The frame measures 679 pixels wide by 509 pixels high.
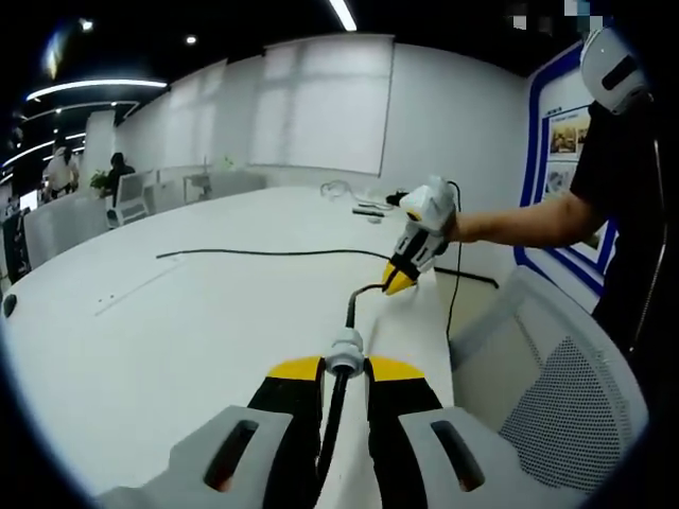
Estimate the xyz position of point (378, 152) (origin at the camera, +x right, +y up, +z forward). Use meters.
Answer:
(0.375, 1.124, 2.211)

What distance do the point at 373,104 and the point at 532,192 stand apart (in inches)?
76.30

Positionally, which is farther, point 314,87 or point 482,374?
point 314,87

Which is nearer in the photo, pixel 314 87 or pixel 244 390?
pixel 244 390

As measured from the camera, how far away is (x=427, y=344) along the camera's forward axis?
313mm

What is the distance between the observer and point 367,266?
0.552m

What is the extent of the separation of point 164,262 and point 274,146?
2.487 metres

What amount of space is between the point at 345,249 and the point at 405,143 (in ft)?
6.455

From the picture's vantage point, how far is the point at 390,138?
2.105 m

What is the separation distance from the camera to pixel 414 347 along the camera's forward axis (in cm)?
30.7

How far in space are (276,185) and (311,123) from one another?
0.882 meters

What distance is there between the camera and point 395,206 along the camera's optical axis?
1.486m

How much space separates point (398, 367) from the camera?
95mm

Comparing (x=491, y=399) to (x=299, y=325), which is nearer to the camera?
(x=491, y=399)

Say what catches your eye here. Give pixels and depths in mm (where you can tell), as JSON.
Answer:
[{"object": "gland", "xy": [345, 353], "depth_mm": 117}, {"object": "cable", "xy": [350, 308]}]

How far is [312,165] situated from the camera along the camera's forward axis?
2445 mm

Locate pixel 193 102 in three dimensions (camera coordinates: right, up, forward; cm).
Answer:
(-250.3, 259.0, 245.7)

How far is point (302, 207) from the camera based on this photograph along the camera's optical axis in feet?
3.760
